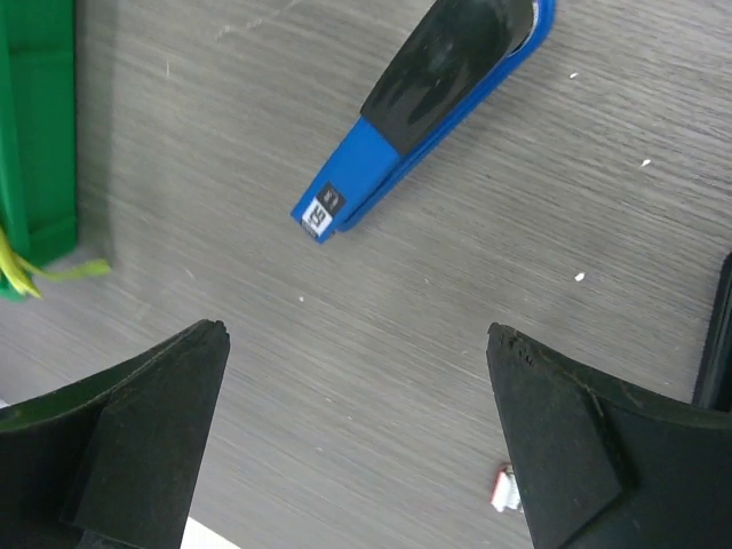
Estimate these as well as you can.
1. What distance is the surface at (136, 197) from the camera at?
around 319 mm
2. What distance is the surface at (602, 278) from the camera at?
around 225 mm
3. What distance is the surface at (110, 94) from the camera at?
around 284 mm
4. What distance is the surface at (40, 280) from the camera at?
around 420 mm
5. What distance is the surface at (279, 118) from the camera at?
around 248 mm
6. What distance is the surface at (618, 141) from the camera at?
around 194 mm
